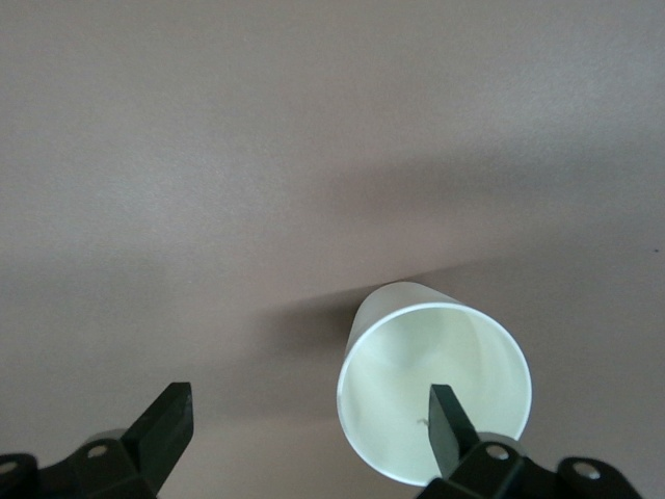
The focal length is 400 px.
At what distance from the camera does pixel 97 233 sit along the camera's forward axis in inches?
9.17

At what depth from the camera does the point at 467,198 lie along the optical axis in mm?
228

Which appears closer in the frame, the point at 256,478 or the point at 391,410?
the point at 391,410

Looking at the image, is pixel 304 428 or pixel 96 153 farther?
pixel 304 428

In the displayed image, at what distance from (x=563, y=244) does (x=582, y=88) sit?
0.086 meters

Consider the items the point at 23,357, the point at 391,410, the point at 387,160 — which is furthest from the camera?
the point at 23,357

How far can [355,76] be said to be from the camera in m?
0.218

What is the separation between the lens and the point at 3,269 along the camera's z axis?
0.237 metres

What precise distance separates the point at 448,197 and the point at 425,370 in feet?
0.333

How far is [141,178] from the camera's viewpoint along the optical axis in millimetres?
228

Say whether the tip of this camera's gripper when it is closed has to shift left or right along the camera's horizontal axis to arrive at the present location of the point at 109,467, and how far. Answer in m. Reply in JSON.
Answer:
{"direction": "left", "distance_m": 0.045}

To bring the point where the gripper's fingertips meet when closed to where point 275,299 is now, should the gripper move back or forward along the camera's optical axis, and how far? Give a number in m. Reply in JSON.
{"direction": "forward", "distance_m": 0.074}

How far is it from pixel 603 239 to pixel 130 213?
0.274 metres

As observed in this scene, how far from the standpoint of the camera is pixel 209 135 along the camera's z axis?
0.734ft

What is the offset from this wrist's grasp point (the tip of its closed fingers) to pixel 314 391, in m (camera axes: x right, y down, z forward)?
(-0.003, 0.022, 0.084)

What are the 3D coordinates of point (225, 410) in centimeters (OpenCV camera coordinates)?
(-6.9, 9.7, 25.0)

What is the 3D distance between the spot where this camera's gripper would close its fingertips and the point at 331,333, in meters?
0.079

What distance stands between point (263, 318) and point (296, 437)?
0.080m

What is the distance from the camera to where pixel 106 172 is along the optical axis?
22.7cm

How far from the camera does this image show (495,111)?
0.221 m

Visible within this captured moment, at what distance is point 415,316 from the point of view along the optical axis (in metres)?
0.238

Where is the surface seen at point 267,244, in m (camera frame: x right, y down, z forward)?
(-0.039, -0.005, 0.233)

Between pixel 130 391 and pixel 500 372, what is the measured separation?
21.6 cm

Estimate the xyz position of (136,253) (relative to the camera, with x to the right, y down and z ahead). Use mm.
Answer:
(-117, -1, 235)

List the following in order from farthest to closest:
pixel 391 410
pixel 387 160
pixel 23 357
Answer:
pixel 23 357
pixel 387 160
pixel 391 410

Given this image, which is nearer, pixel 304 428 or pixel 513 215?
pixel 513 215

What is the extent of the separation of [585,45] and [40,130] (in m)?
0.304
